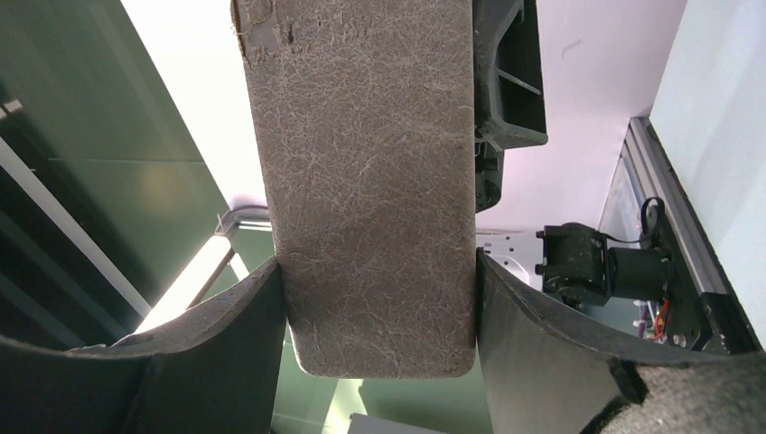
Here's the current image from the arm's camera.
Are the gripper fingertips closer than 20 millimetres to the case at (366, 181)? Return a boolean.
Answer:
false
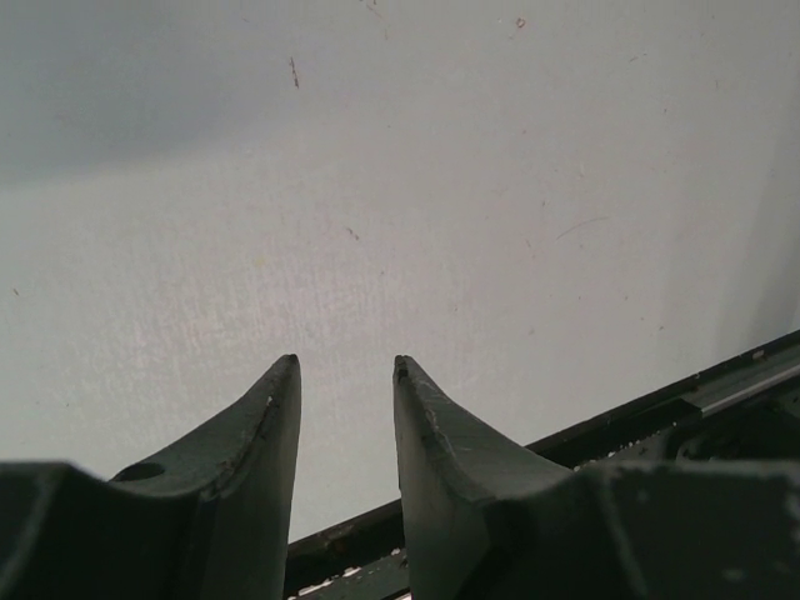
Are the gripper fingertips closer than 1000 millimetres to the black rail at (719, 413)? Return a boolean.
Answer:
true
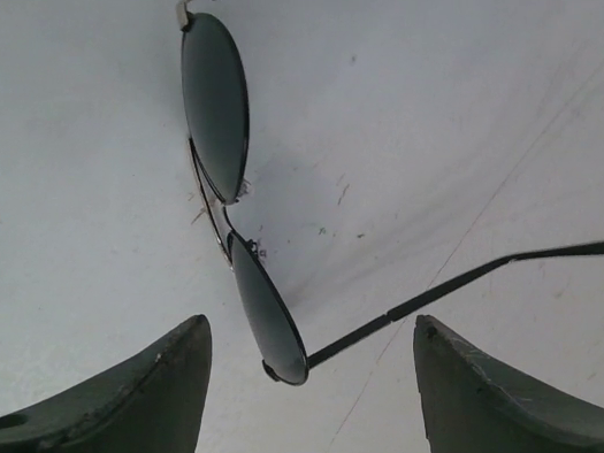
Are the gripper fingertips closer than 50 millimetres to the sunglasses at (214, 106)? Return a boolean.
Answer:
false
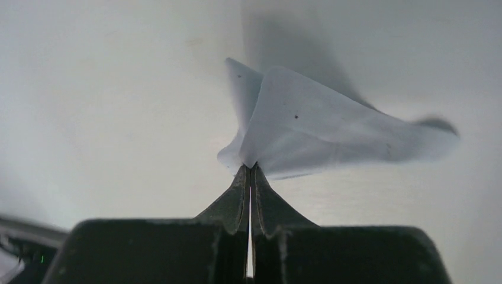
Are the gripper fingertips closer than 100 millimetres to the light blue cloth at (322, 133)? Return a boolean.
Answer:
true
